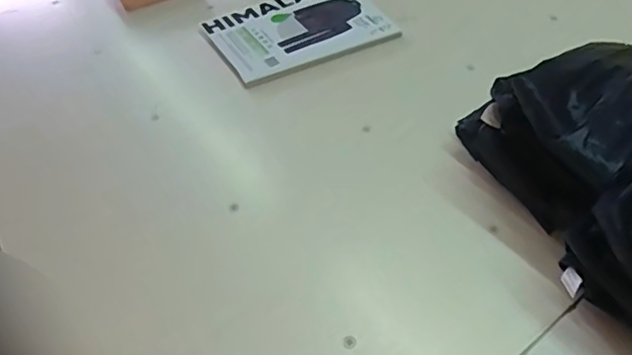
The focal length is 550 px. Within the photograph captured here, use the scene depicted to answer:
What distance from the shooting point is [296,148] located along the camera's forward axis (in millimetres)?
748

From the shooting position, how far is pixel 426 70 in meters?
0.871

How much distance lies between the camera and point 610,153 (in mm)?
518

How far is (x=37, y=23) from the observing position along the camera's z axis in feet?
3.865

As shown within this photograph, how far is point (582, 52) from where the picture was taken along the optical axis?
0.597 meters

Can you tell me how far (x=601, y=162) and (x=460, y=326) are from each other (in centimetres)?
22.3

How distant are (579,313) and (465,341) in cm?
12.5

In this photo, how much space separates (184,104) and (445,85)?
406 millimetres

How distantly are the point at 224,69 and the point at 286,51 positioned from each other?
10.9 cm

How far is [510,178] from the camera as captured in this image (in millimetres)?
662

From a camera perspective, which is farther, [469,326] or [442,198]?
[442,198]

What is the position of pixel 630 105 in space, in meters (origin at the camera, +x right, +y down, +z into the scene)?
(0.338, -0.077, 0.554)

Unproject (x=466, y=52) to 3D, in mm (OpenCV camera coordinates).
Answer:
(253, -209, 881)

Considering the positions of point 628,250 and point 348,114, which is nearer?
point 628,250

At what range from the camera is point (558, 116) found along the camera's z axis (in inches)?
21.55

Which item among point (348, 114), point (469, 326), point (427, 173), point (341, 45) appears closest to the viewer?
point (469, 326)

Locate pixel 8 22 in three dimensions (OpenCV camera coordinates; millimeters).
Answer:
(-635, -328, 1202)

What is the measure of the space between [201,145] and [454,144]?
354mm

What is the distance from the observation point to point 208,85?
869 millimetres

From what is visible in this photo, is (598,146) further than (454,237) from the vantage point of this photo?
No

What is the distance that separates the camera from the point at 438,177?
0.715 meters

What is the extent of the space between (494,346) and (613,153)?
0.230 meters

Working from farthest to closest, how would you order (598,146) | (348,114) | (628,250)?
(348,114) > (598,146) > (628,250)
